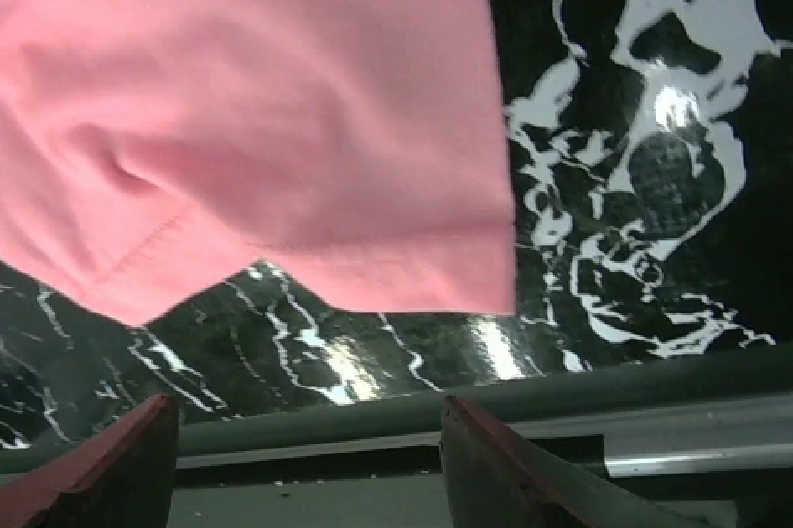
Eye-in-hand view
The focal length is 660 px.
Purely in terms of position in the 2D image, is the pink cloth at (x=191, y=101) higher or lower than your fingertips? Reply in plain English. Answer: The pink cloth at (x=191, y=101) is higher in the 2D image.
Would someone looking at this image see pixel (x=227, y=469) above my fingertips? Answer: No.
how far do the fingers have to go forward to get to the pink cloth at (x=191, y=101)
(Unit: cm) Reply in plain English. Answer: About 7.4 centimetres along the axis.
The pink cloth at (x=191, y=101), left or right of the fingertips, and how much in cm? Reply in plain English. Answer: From here, 3.0 centimetres left.
